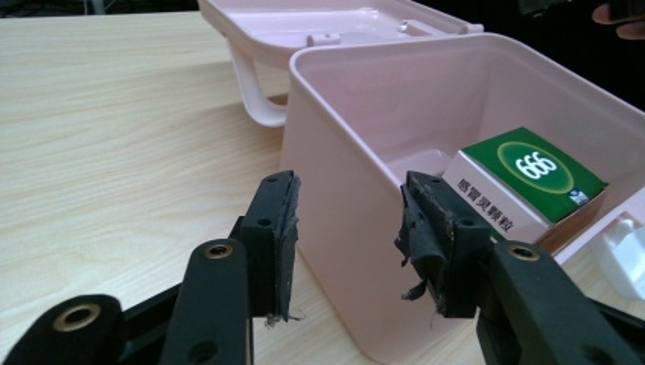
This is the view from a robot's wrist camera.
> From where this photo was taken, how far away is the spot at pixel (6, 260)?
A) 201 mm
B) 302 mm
A)
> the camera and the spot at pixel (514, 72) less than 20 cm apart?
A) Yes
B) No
B)
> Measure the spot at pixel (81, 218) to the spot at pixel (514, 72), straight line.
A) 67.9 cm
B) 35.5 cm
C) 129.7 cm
B)
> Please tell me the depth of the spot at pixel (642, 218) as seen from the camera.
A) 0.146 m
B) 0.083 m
A)
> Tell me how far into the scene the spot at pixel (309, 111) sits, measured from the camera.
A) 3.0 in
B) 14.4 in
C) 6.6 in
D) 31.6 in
C)
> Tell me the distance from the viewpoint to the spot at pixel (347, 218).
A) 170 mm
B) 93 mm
A)
